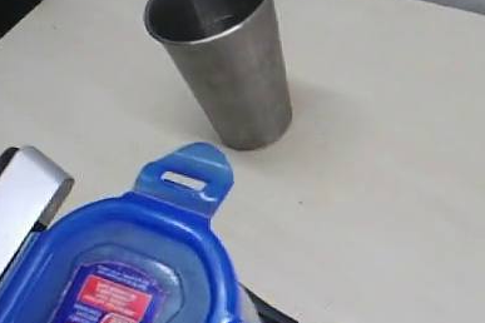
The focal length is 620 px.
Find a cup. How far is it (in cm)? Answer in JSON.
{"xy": [209, 11], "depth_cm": 45.5}
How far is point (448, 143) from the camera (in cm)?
43.5
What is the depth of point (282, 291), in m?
0.41
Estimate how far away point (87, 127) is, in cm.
57.7
